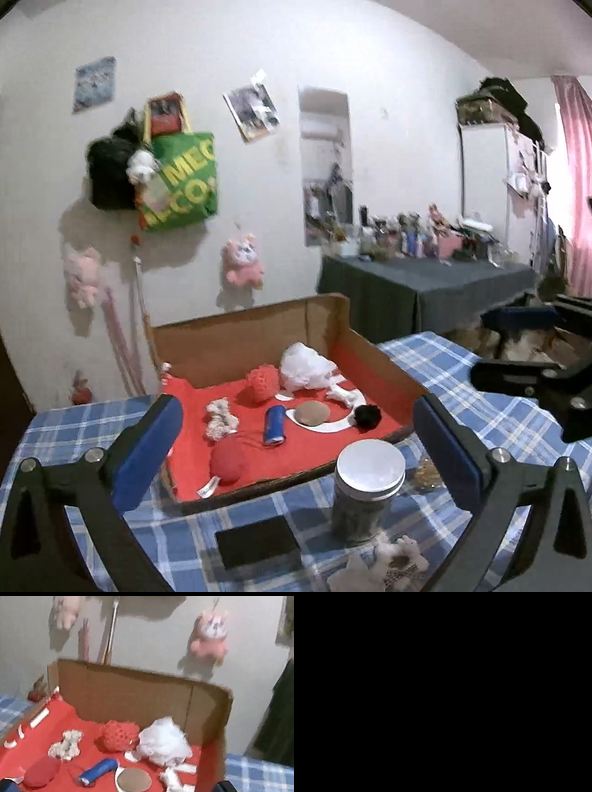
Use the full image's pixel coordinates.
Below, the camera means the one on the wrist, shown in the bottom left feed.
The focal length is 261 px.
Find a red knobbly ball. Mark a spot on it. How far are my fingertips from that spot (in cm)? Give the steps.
Where the fingertips would meet: at (115, 783), depth ≈ 12.9 cm
Red knobbly ball: at (118, 734), depth ≈ 46.6 cm
Forward = object depth − fingertip depth = 46.6 − 12.9 = 33.7 cm
Right of the fingertips ≈ 0.8 cm
Down from the fingertips ≈ 0.5 cm
Distance = √(forward² + right² + down²) = √(33.7² + 0.8² + 0.5²) = 33.7 cm
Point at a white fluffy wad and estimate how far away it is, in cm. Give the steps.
Position in the image: (163, 742)
Edge pixels: (148, 726), (177, 762)
Apparent span = √((177 − 148)² + (762 − 726)²) = 46 px
Actual span ≈ 8.3 cm
Distance from the camera = focal length × actual span / apparent span = 261 × 8.3 / 46 = 47.1 cm
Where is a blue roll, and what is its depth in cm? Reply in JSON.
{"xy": [98, 772], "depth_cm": 41.9}
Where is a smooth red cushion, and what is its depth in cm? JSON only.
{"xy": [41, 772], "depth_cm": 40.1}
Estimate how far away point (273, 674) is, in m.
1.157
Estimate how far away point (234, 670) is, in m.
1.230
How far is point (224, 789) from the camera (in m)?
0.099
